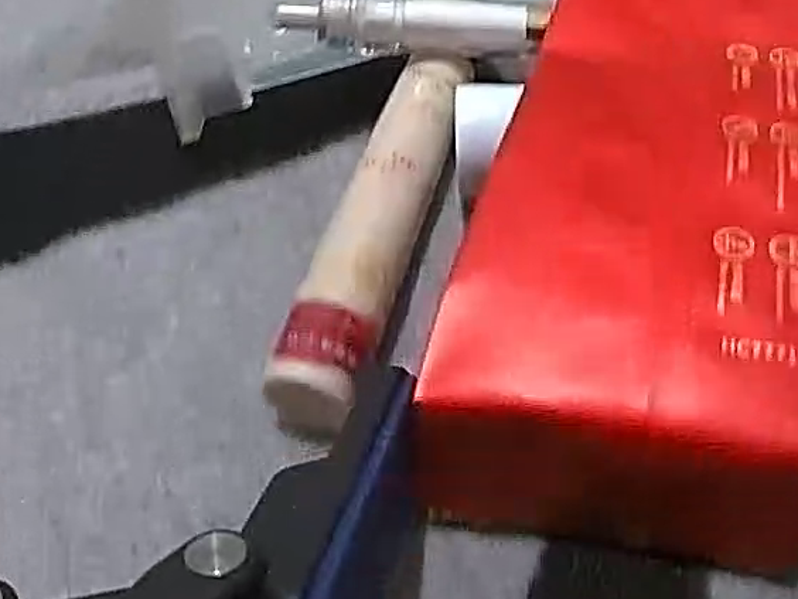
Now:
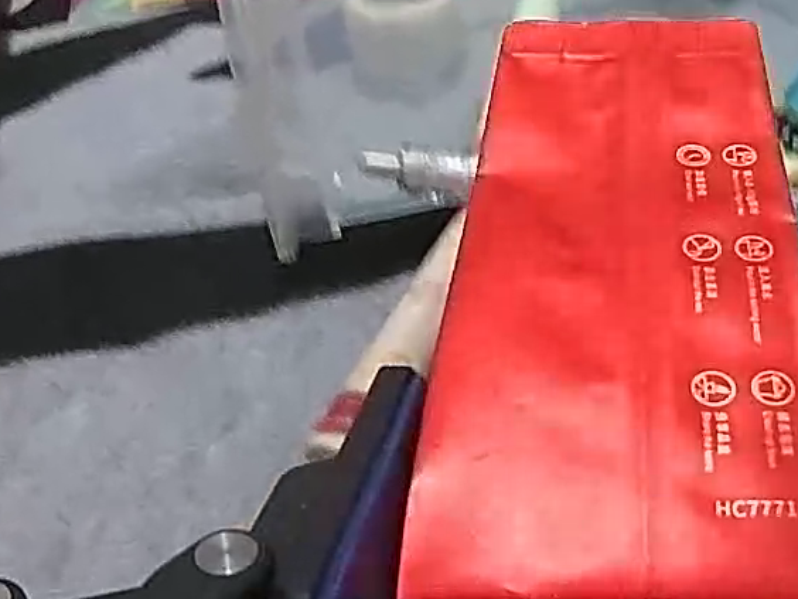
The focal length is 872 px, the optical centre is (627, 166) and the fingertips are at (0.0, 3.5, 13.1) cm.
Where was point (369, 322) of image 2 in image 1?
[299, 207]
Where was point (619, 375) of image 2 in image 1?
[645, 226]
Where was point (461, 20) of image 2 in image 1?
out of view
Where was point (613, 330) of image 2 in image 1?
[643, 187]
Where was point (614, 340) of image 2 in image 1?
[644, 196]
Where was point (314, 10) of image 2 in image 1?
out of view
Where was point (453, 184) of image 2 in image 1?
[386, 33]
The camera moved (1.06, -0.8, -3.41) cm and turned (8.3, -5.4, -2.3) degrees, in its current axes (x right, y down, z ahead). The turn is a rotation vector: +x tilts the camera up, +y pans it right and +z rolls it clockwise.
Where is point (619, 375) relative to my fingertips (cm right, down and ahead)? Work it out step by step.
Match in image 1: (645, 226)
Lens distortion: small
Without the rotation = (645, 226) rotated by (-8.3, 5.4, 2.3) degrees = (724, 358)
Disparity in x = 724 − 619 = 105 px
Pixels from centre = 724 − 627 = 97 px
Depth = (focal length × move right − pixels from centre × move ahead) / disparity = (872 × 1.06 − 97 × (-3.41)) / 105 = (924.32 − (-330.77)) / 105 = 1255.09 / 105 = 12.0 cm
Right of the camera = (x − centre x) × depth / focal length = (619 − 627) × 12.0 / 872 = -0.1 cm
Down from the camera = (y − centre y) × depth / focal length = (375 − 166) × 12.0 / 872 = 2.9 cm
Offset = (right, down, depth) − fingertips = (-0.1, 2.9, 12.0) − (0.0, 3.5, 13.1) = (-0.1, -0.6, -1.1) cm
Would closing now pinch that exact spot? yes
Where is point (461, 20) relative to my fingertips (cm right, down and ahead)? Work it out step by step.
Match in image 1: out of view, so can't triangulate
Estimated depth ≈ 19.9 cm
Right of the camera = (x − centre x) × depth / focal length = (461 − 627) × 19.9 / 872 = -3.8 cm
Down from the camera = (y − centre y) × depth / focal length = (20 − 166) × 19.9 / 872 = -3.3 cm
Offset = (right, down, depth) − fingertips = (-3.8, -3.3, 19.9) − (0.0, 3.5, 13.1) = (-3.8, -6.8, 6.8) cm
Would closing now pinch that exact spot? no
